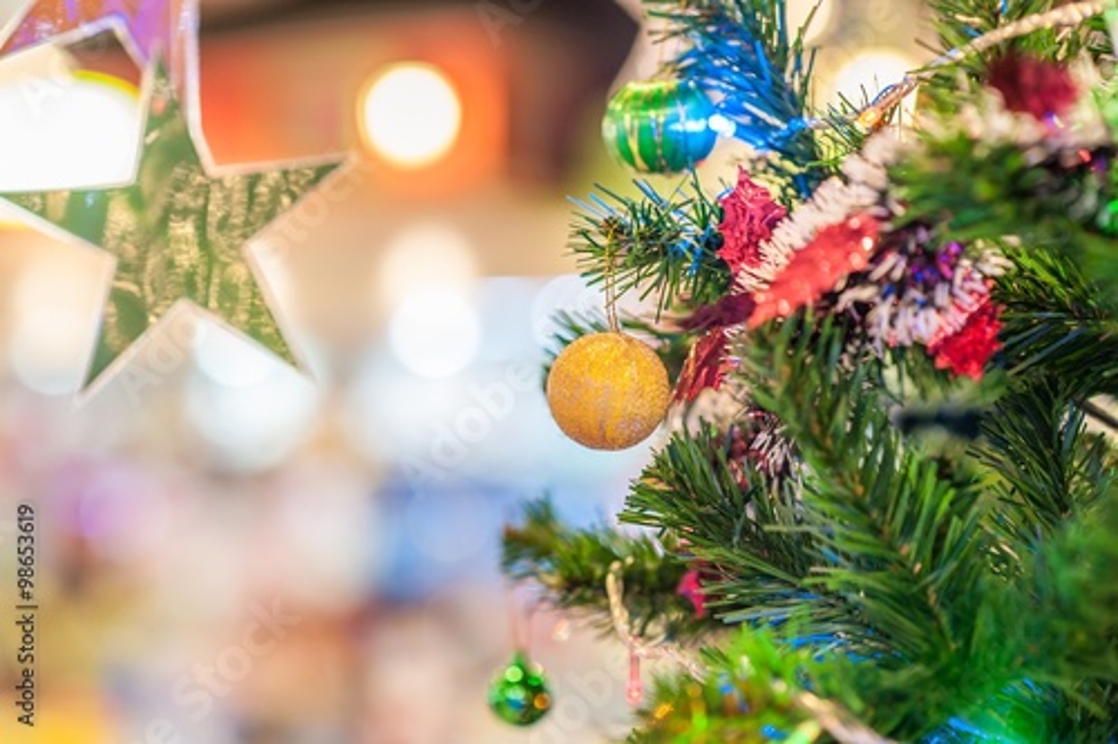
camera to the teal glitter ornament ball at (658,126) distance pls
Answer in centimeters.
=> Roughly 77.3 centimeters
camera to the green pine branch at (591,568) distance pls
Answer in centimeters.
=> Roughly 81.4 centimeters
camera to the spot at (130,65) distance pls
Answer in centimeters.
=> Roughly 121.6 centimeters
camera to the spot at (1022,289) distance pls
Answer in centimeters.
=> Roughly 65.4 centimeters
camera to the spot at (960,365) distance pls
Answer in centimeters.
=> Roughly 61.0 centimeters
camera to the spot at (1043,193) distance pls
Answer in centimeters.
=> Roughly 53.9 centimeters
